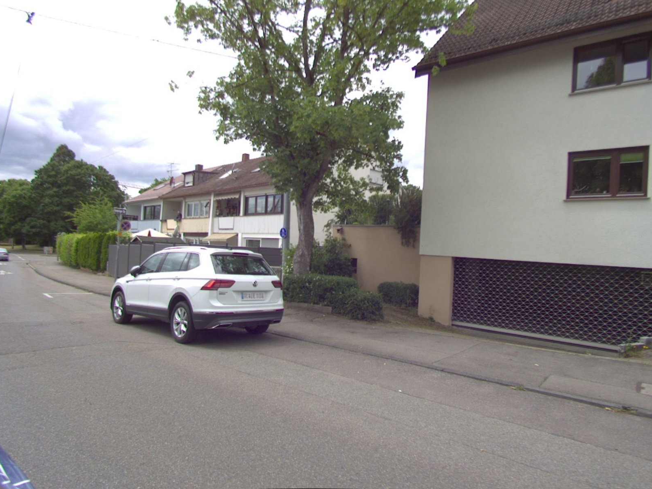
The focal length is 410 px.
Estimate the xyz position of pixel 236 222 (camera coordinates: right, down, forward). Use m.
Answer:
(-6.00, -1.45, 26.93)

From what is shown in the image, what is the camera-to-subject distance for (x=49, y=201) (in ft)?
229

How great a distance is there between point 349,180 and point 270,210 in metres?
10.7

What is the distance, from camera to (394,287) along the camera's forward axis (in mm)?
14527

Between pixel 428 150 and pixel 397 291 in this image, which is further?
pixel 397 291

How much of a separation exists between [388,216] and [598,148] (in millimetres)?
7068

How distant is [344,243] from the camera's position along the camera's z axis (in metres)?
16.5

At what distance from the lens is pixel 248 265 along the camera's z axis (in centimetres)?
794

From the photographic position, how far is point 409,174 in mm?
11862

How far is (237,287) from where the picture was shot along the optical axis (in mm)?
6771

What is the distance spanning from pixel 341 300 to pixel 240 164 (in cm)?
2688

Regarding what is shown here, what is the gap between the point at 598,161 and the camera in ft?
45.4

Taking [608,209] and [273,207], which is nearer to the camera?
[608,209]

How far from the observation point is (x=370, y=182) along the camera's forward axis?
15.0 metres

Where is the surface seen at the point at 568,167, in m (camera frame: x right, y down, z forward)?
(6.37, -1.97, 10.90)

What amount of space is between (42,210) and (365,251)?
74624 mm

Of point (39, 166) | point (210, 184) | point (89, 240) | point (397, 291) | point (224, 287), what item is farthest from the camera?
point (39, 166)

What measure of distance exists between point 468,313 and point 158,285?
10.8 meters

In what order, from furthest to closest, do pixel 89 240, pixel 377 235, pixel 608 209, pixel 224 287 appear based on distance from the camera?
pixel 89 240, pixel 377 235, pixel 608 209, pixel 224 287

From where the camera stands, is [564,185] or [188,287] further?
[564,185]

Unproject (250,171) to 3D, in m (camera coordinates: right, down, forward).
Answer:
(-5.42, -5.05, 28.91)

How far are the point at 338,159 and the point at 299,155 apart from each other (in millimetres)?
1509

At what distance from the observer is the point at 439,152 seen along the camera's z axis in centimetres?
1293
